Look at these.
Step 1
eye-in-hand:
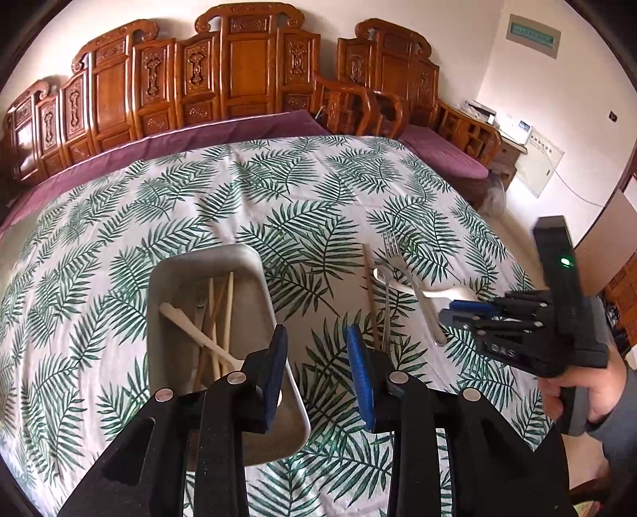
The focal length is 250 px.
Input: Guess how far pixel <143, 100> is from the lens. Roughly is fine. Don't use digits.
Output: seventy-one centimetres
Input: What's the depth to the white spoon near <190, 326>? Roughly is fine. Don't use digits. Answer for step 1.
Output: twenty-two centimetres
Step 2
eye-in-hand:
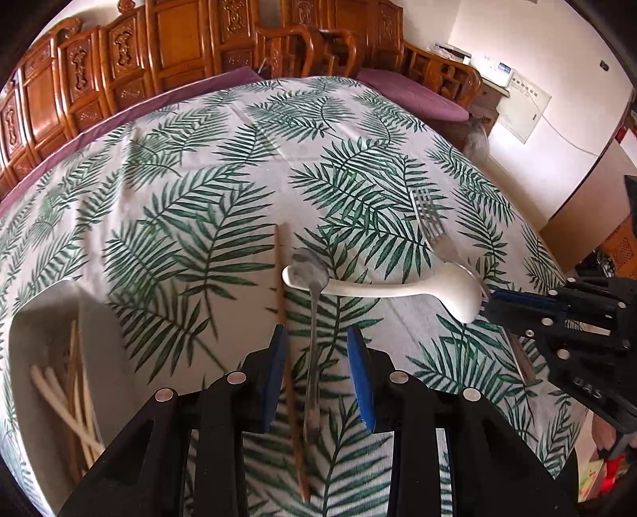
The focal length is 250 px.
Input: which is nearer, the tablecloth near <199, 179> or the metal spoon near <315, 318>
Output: the metal spoon
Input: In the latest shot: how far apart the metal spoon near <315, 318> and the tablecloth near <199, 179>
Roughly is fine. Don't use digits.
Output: nineteen centimetres
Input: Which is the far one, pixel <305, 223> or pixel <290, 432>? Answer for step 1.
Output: pixel <305, 223>
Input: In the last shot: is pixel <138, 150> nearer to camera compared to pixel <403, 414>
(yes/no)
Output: no
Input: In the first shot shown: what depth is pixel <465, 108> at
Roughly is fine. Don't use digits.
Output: one hundred twenty-three centimetres
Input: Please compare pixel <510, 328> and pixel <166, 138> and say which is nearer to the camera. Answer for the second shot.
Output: pixel <510, 328>
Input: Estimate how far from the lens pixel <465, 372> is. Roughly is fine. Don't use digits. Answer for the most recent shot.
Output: fifteen centimetres
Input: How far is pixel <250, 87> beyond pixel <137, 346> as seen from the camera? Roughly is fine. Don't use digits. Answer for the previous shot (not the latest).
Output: sixty-seven centimetres
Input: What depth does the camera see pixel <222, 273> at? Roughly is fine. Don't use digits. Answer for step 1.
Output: twenty-seven centimetres
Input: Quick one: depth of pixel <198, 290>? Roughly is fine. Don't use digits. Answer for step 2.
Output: seventeen centimetres
